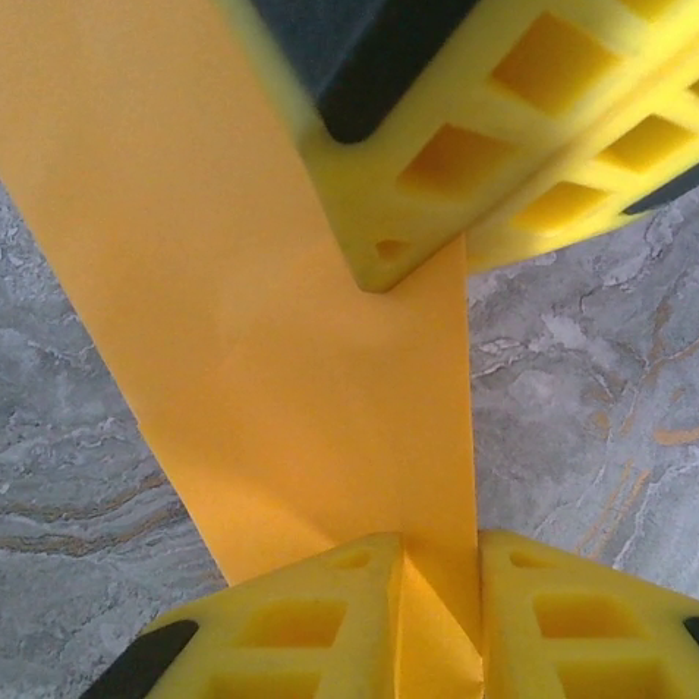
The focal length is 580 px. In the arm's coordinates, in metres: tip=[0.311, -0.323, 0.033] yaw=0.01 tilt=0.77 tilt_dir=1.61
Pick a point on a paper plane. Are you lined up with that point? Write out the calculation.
Paper plane: pixel (248, 289)
Where the gripper would land if it went straight down: (437, 564)
Error right in the picture ≈ -0.037 m
Error up in the picture ≈ 0.049 m
Picture right, in the arm's axes = (cos(yaw), sin(yaw)) = (cos(0.01), sin(0.01)) = (1.000, 0.010)
Picture up, in the arm's axes = (-sin(yaw), cos(yaw)) = (-0.010, 1.000)
Move = error right × picture right + error up × picture up = -0.037 × (1.000, 0.010) + 0.049 × (-0.010, 1.000) = (-0.037, 0.049) m
Target = tip + move = (0.311, -0.323) + (-0.037, 0.049) = (0.274, -0.274) m
Distance to move = √((-0.037)² + 0.049²) = 0.061 m
Lined up (within 0.02 m)? 0.061 ≥ 0.02, so no
